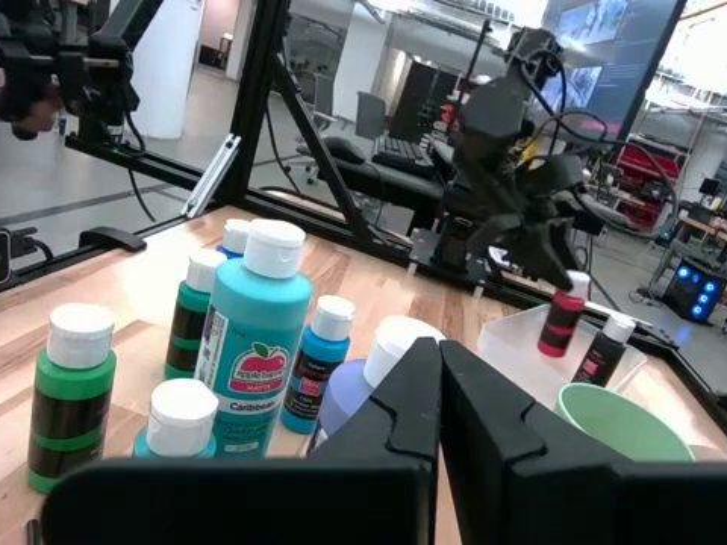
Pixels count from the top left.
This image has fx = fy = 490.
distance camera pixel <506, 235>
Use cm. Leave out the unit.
53.3
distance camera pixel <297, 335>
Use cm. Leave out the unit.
26.2
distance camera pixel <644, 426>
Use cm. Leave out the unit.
31.1
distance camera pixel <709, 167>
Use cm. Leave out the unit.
433.2
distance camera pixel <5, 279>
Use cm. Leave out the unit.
40.9
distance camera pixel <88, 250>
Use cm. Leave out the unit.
52.0
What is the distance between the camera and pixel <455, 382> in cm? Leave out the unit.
8.1
